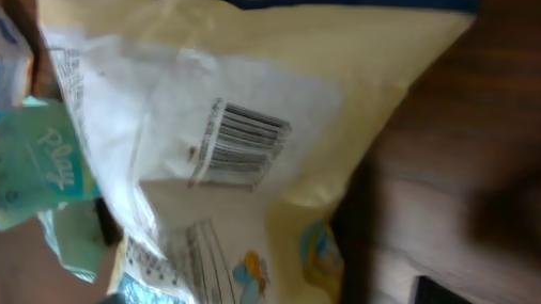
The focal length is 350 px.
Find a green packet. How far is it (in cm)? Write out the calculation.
Position in the image: (16, 144)
Endpoints: (2, 111), (42, 210)
Size in pixels = √((42 - 2)² + (210 - 111)²) = 107 px
Physical size ≈ 4.6 cm
Depth = focal length × physical size / size in pixels = 350 × 4.6 / 107 = 15.0 cm
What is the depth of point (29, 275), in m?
0.393
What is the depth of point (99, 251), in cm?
23.3
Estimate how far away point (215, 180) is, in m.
0.095
